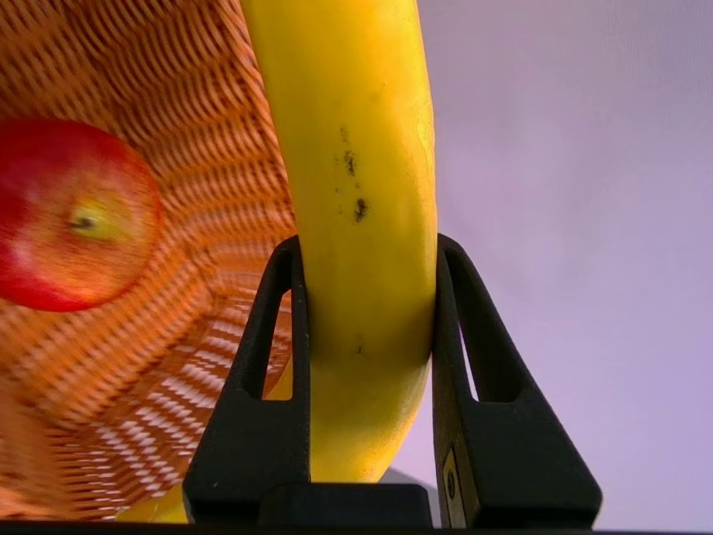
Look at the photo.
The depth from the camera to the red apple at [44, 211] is 16 centimetres.
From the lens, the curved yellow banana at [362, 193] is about 9 centimetres away.
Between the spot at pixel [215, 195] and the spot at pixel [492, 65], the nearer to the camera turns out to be the spot at pixel [215, 195].
